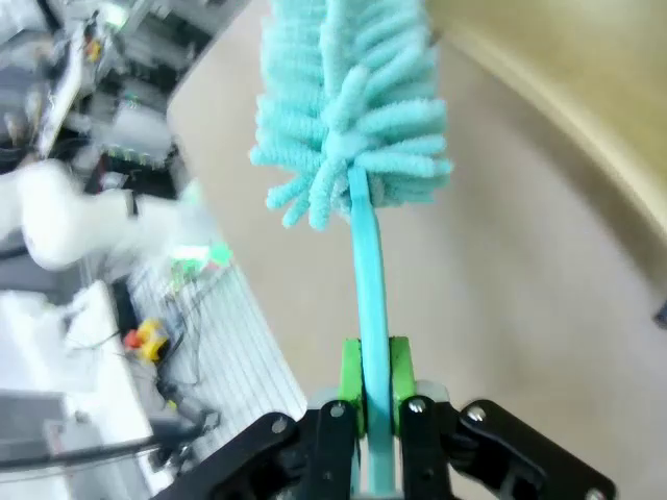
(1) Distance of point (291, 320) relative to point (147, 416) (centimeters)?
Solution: about 56.7 centimeters
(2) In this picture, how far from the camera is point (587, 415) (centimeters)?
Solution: about 27.3 centimeters
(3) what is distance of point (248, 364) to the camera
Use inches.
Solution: about 27.6 inches
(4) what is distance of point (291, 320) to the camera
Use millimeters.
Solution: about 470 millimeters
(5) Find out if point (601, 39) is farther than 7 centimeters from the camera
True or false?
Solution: true
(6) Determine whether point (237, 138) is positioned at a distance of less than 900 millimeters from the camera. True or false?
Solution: true
